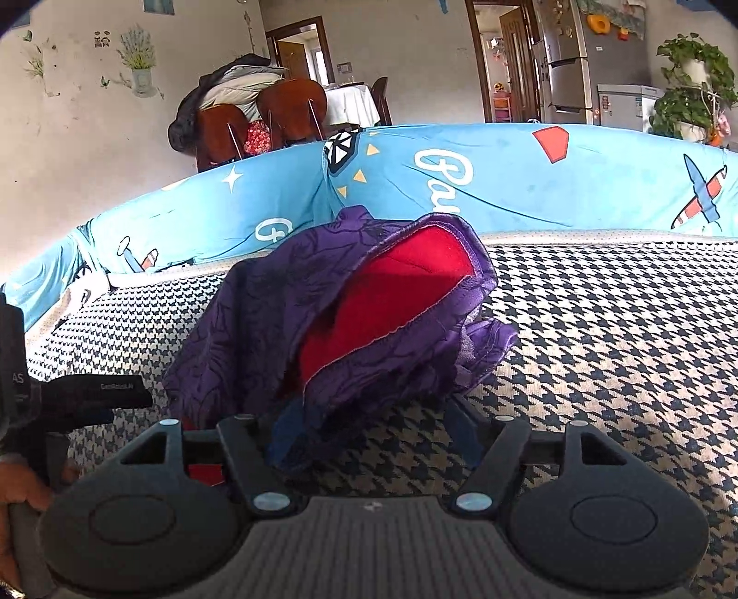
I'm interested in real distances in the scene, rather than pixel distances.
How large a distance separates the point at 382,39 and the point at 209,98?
9.622 ft

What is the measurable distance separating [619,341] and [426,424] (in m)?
0.207

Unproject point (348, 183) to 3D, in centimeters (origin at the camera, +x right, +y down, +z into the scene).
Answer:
(-3.5, -21.0, 49.9)

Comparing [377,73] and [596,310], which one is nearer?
[596,310]

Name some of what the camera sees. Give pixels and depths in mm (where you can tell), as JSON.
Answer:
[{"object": "fridge", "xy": [568, 60], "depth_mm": 1532}, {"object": "potted plant", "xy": [692, 88]}, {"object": "houndstooth sofa seat", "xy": [623, 332], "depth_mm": 277}]

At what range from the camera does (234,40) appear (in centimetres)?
189.8

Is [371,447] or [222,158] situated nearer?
[371,447]

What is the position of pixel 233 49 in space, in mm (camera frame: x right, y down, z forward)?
(-1083, -2130, 1909)

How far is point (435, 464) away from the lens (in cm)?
22.3

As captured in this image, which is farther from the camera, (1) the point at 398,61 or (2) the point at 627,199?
(1) the point at 398,61

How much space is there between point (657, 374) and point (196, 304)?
59.4 cm

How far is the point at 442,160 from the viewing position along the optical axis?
45.9 centimetres

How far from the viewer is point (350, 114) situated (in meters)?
1.719

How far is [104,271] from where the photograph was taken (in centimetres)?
66.5

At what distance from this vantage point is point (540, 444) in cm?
8.0

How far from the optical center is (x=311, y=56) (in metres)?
3.366

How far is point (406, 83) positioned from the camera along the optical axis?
3325 millimetres

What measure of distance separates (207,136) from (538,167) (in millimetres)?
1679
